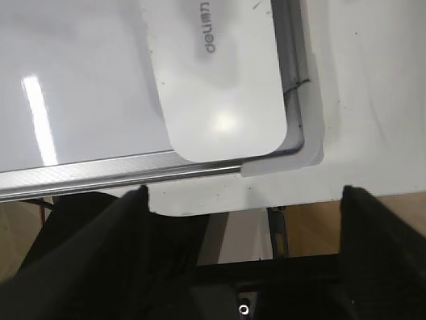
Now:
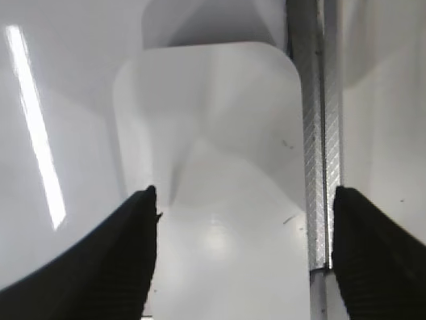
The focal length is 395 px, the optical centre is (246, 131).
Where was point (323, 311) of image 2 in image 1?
[300, 126]
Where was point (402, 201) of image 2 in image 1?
[355, 32]
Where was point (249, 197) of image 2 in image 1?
out of view
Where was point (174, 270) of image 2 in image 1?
[175, 61]
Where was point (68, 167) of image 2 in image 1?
[92, 21]
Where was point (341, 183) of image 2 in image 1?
[305, 19]
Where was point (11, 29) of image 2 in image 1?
out of view
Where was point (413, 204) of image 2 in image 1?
[364, 33]
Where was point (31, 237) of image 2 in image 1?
[63, 88]
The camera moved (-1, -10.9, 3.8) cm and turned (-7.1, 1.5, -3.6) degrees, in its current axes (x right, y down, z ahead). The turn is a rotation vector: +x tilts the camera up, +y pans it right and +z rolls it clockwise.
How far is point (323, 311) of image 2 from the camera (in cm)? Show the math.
Match in image 1: (300, 126)
Lens distortion: small
Without the rotation = (300, 126) rotated by (7.1, -1.5, 3.6) degrees = (292, 80)
Shift in y = 80 - 311 = -231 px
Pixels from centre = 80 - 131 = -51 px
Depth = (focal length × move down - pixels from centre × move ahead) / shift = (395 × (-10.9) - (-51) × 3.8) / (-231) = (-4305.5 - (-193.8)) / (-231) = -4111.7 / (-231) = 17.8 cm
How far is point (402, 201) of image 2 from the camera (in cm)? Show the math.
Match in image 1: (355, 32)
Lens distortion: small
Without the rotation = (355, 32) rotated by (7.1, -1.5, 3.6) degrees = (356, -14)
Shift in y = -14 - 201 = -215 px
Pixels from centre = -14 - 131 = -145 px
Depth = (focal length × move down - pixels from centre × move ahead) / shift = (395 × (-10.9) - (-145) × 3.8) / (-215) = (-4305.5 - (-551)) / (-215) = -3754.5 / (-215) = 17.5 cm
